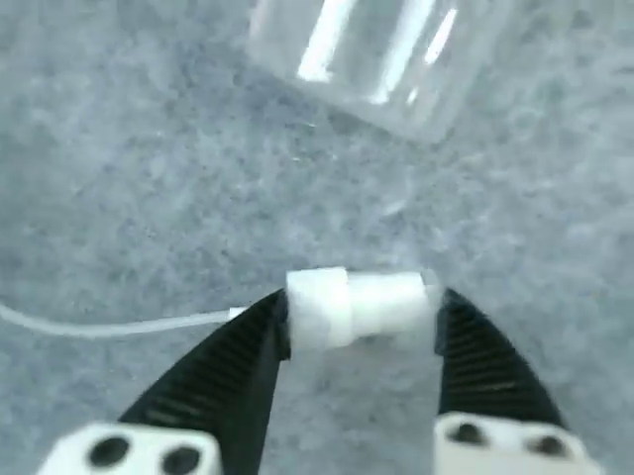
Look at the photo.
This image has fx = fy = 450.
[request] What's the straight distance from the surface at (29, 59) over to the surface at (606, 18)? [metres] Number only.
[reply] 0.143
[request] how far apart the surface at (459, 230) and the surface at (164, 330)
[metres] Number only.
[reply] 0.098
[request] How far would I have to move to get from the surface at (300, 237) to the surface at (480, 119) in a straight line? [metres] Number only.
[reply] 0.058
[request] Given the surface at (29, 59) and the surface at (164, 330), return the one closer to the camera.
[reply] surface at (29, 59)
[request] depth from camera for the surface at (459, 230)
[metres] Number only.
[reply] 0.126
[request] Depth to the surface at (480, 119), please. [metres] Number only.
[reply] 0.114
